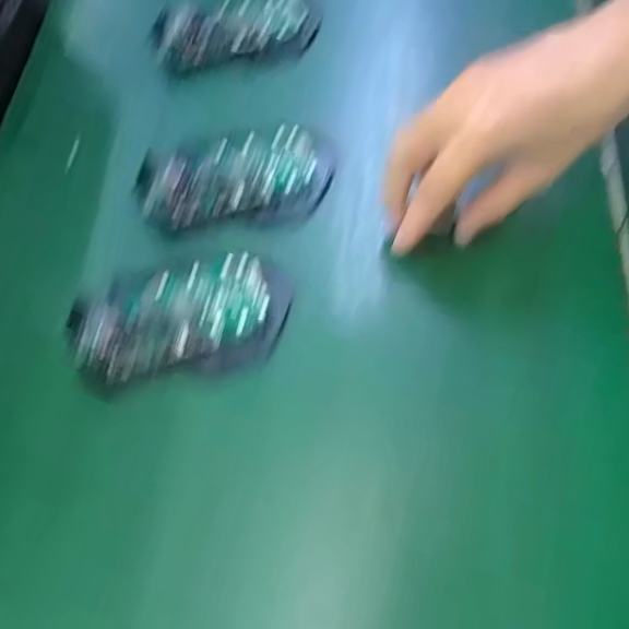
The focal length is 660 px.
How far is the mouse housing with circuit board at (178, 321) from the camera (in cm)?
35.4
